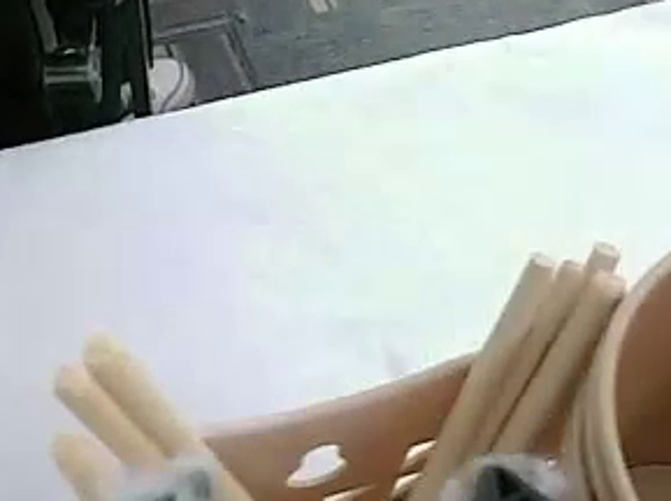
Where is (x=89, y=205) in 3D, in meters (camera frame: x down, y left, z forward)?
(-0.016, 0.085, 0.361)

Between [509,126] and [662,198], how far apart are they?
0.206 ft

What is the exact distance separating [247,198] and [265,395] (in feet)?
0.251

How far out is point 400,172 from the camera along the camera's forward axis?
394mm

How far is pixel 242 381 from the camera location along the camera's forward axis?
0.334 m

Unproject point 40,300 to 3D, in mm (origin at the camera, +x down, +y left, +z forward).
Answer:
(16, 95, 334)

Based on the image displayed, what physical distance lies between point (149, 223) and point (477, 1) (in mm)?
1304

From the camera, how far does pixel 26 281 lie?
0.338 metres

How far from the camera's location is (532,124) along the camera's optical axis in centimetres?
42.2

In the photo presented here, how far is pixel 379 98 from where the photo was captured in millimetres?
414

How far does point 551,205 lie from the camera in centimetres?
40.0

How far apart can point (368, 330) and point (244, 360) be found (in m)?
0.045

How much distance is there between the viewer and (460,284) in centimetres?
37.3

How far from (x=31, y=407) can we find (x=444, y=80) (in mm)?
210

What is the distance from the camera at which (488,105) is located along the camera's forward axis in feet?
1.385

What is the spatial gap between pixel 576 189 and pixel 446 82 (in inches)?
2.60

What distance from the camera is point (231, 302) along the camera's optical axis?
0.347 meters

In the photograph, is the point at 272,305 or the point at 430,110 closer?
the point at 272,305

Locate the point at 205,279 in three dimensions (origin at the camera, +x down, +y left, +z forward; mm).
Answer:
(10, 43, 350)
